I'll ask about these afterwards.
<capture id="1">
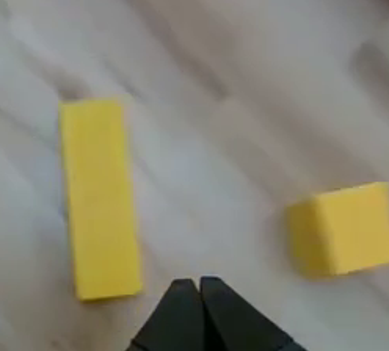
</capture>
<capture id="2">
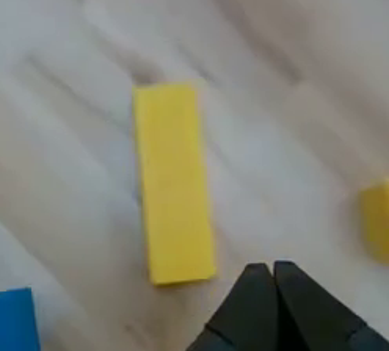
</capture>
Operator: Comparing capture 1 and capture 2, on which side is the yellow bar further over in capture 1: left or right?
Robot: left
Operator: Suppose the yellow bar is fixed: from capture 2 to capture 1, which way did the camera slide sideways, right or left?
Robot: right
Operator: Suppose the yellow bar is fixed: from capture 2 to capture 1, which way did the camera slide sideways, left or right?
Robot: right
